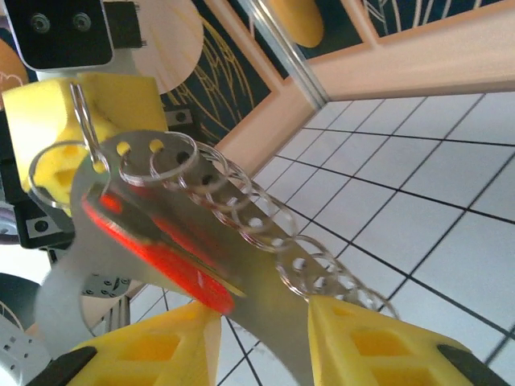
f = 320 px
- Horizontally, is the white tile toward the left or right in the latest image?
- Right
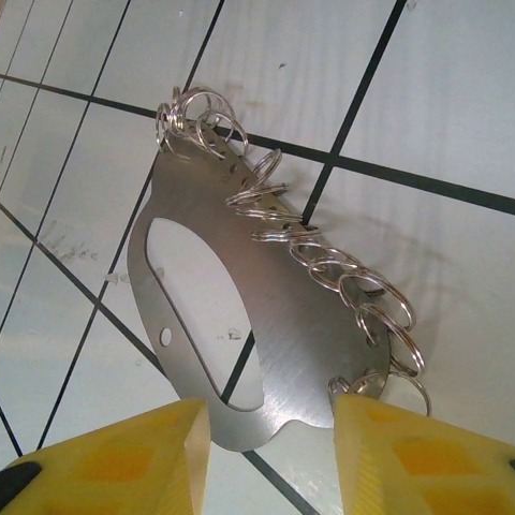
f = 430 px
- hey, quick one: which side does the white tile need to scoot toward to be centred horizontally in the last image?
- Right
